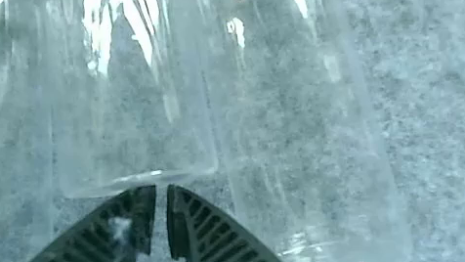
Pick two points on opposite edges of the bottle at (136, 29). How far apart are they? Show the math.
Real size ≈ 5.1 cm
Edge pixels: (47, 40), (197, 22)
Size in pixels = √((197 − 47)² + (40 − 22)²) = 151 px
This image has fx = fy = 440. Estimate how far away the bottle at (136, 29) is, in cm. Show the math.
Depth = focal length × real size ÷ size in pixels = 440 × 5.1 ÷ 151 = 14.9 cm
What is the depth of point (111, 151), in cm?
14.1
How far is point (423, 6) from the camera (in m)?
0.150
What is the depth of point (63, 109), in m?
0.143
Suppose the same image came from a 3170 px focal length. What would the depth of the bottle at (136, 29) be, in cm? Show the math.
Depth = focal length × real size ÷ size in pixels = 3170 × 5.1 ÷ 151 = 107.1 cm
